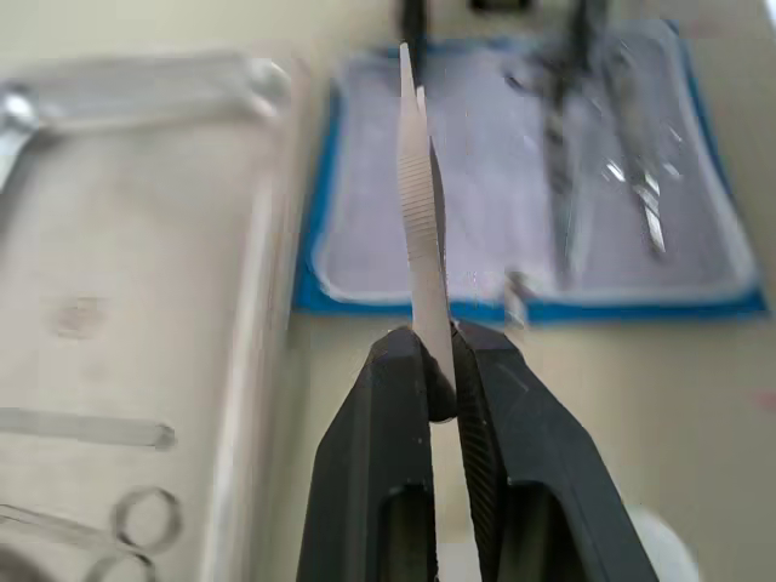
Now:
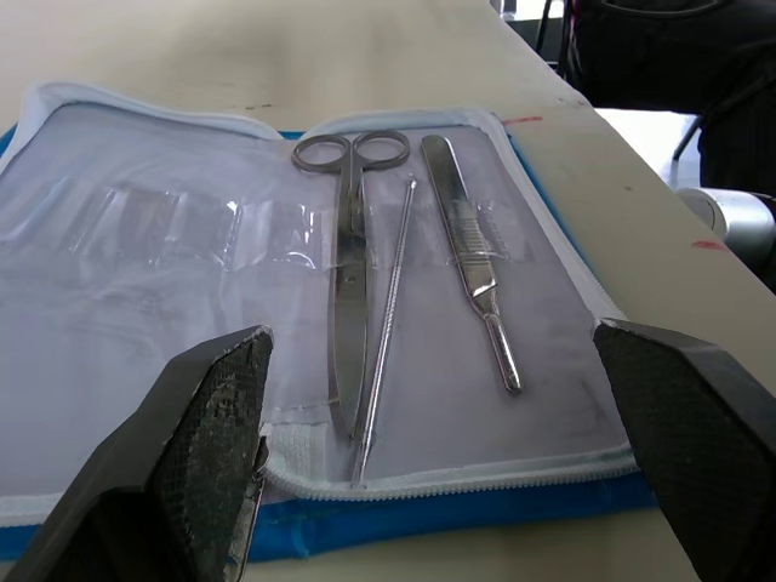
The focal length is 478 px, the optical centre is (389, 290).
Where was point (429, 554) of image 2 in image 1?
[592, 330]
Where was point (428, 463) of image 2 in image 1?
[594, 291]
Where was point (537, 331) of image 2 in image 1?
[663, 224]
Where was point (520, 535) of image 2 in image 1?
[636, 326]
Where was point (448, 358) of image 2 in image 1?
[607, 236]
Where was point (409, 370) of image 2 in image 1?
[584, 242]
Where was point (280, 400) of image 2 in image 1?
[516, 254]
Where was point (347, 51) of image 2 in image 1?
out of view
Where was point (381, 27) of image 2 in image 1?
out of view
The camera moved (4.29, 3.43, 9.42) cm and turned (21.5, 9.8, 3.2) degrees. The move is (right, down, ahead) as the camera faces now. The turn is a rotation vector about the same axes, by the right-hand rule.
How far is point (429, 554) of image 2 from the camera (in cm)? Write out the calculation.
Match in image 1: (592, 330)
Lens distortion: small
Corrected for the turn = (592, 330) rotated by (-21.5, -9.8, -3.2) degrees = (523, 508)
Disparity in x = 523 - 429 = 94 px
Pixels from centre = 523 - 389 = 134 px
Depth = (focal length * move right - pixels from centre * move ahead) / disparity = (478 * 4.29 - 134 * 9.42) / 94 = (2050.62 - 1262.28) / 94 = 788.34 / 94 = 8.4 cm
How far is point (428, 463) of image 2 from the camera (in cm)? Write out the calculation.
Match in image 1: (594, 291)
Lens distortion: small
Corrected for the turn = (594, 291) rotated by (-21.5, -9.8, -3.2) degrees = (517, 464)
Disparity in x = 517 - 428 = 89 px
Pixels from centre = 517 - 389 = 128 px
Depth = (focal length * move right - pixels from centre * move ahead) / disparity = (478 * 4.29 - 128 * 9.42) / 89 = (2050.62 - 1205.76) / 89 = 844.86 / 89 = 9.5 cm
